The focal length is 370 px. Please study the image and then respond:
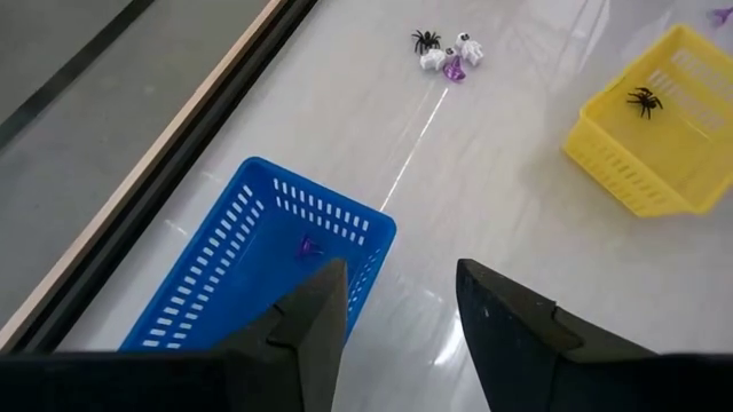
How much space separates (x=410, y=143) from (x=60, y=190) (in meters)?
1.316

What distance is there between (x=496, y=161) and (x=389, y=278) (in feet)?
0.465

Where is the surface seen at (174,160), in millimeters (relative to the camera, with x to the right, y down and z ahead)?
(-157, -40, 297)

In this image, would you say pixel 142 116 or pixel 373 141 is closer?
pixel 373 141

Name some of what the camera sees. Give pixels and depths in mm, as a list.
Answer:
- spider [644,102]: 353 mm
- yellow basket [657,131]: 346 mm
- blue basket [247,269]: 279 mm

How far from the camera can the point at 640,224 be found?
31.4cm

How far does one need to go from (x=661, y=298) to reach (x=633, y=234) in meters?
0.054

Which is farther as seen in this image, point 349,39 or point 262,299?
point 349,39

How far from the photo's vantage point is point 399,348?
27.0cm

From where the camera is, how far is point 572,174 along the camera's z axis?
32.7 centimetres

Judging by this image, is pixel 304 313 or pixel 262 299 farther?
pixel 262 299

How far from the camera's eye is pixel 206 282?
0.257 meters

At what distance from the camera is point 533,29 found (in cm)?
38.5

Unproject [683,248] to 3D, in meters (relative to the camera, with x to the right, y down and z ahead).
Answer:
(0.264, 0.033, 0.309)

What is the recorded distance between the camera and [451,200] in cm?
31.2

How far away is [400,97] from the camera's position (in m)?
0.345

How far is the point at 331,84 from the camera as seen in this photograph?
0.346 metres

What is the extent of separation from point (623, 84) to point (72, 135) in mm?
1538
